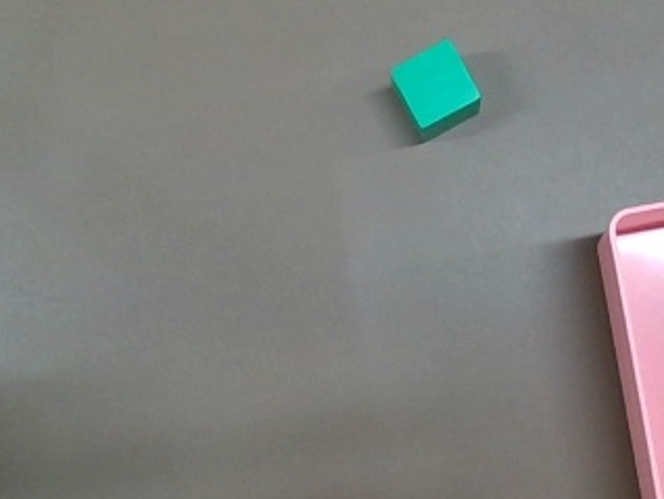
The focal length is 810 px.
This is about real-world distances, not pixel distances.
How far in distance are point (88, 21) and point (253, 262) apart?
8.95 inches

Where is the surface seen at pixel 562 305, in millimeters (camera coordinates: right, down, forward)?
(178, 43, 606)

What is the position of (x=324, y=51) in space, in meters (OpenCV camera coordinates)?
(-0.004, -0.151, 0.644)

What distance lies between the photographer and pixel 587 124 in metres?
0.611

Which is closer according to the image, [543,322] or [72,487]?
[543,322]

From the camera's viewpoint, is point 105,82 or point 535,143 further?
point 105,82

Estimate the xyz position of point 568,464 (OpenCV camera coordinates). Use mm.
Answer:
(183, 166, 598)

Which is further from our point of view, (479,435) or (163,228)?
(163,228)

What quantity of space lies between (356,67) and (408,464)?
0.310 metres

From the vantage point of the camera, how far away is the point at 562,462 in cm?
59.9

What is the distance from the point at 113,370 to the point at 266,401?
123 millimetres

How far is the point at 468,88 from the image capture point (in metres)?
0.583

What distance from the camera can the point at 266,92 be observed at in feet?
2.129

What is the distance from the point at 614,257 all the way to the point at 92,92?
16.50 inches

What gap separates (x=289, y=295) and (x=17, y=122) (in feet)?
0.833

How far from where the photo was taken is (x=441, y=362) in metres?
0.618

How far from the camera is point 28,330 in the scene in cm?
66.7

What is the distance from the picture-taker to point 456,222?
622mm

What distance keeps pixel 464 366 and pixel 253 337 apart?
166mm

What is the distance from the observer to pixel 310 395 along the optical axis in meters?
0.631

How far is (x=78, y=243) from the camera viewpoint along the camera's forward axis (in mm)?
665
